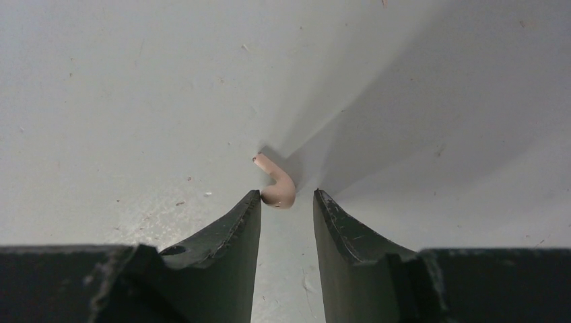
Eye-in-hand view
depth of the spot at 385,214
0.147 meters.
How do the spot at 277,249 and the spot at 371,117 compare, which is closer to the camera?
The spot at 371,117.
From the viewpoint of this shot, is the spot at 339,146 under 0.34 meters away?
Yes.
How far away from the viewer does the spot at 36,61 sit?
0.162 meters.
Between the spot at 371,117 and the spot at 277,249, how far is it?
0.089 meters.
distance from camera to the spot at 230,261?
0.069 meters.
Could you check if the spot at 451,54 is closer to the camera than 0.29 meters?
Yes.
